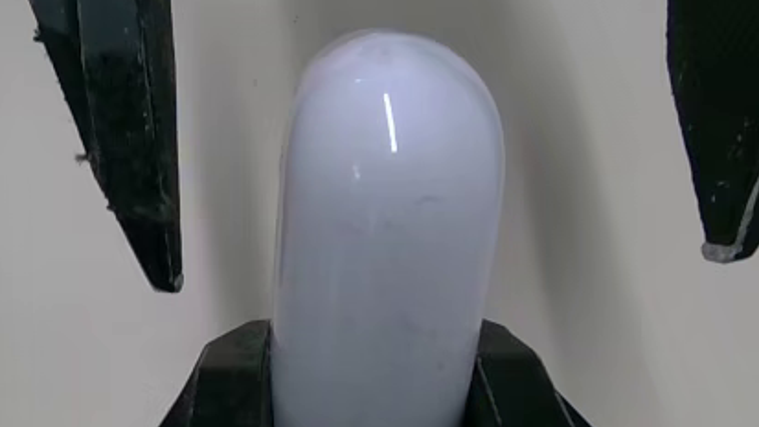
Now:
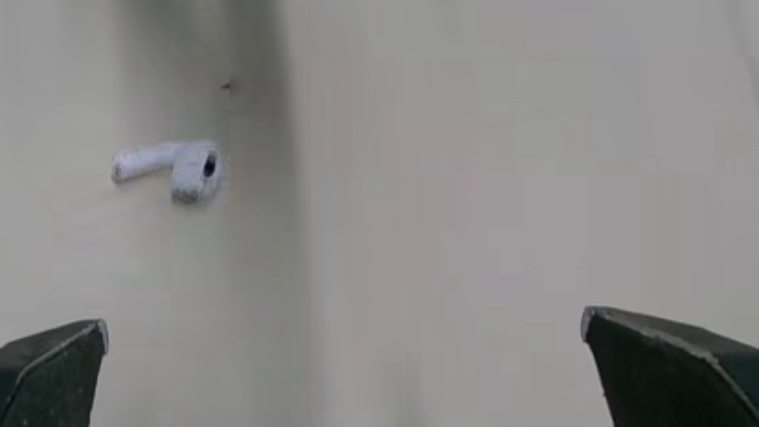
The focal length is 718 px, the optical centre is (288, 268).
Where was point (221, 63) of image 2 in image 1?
hidden
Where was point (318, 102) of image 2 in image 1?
hidden
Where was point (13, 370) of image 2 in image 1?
on the gripper
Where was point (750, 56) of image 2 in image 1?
out of view
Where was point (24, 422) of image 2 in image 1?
on the gripper
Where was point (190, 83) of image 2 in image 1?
hidden
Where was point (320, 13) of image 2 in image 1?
hidden
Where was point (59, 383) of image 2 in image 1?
on the gripper
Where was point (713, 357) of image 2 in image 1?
on the gripper
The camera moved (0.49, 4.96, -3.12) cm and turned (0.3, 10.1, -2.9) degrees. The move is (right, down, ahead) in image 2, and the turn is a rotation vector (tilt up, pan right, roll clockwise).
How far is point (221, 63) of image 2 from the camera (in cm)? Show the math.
In image 1: hidden, so can't triangulate
Depth by eye ≈ 22.1 cm
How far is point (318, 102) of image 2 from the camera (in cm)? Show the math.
In image 1: hidden, so can't triangulate
Depth by eye ≈ 22.9 cm
